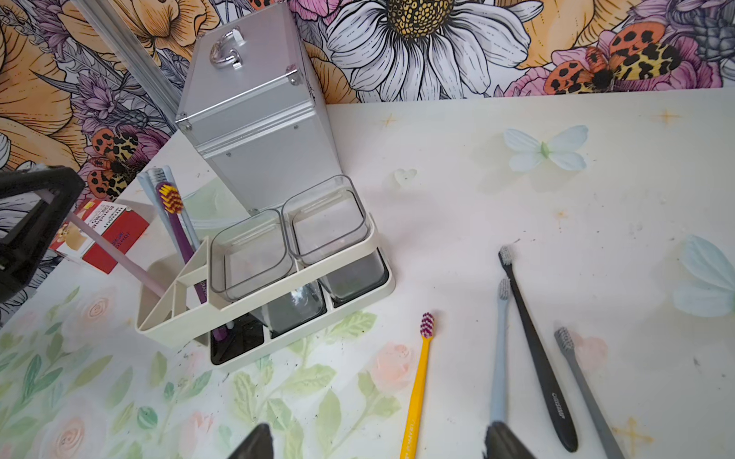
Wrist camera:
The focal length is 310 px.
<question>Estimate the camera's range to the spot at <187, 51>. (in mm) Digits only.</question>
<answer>687</answer>
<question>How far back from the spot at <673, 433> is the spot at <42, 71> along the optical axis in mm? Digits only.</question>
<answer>389</answer>
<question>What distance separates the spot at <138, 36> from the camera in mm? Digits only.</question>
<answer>701</answer>
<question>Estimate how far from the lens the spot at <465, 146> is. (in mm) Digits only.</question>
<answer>462</answer>
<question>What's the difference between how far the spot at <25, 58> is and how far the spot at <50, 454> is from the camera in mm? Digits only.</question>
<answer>232</answer>
